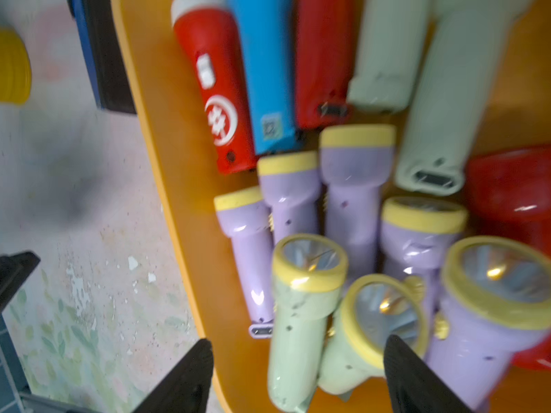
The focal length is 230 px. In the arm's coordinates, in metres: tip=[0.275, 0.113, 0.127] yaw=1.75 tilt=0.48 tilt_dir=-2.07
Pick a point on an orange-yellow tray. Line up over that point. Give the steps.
Orange-yellow tray: pixel (169, 171)
Where the gripper would land: (319, 299)
Offset right in the picture ≈ -0.118 m
Offset up in the picture ≈ 0.065 m
Picture right, in the arm's axes = (cos(yaw), sin(yaw)) = (cos(1.75), sin(1.75)) = (-0.178, 0.984)
Picture up, in the arm's axes = (-sin(yaw), cos(yaw)) = (-0.984, -0.178)
Move = offset right * picture right + offset up * picture up = -0.118 * (-0.178, 0.984) + 0.065 * (-0.984, -0.178) = (-0.043, -0.128) m
Goal = tip + move = (0.275, 0.113) + (-0.043, -0.128) = (0.232, -0.015) m
Distance to move = sqrt((-0.043)^2 + (-0.128)^2) = 0.135 m
Lined up before moving (within 0.02 m)? 0.135 >= 0.02, so no
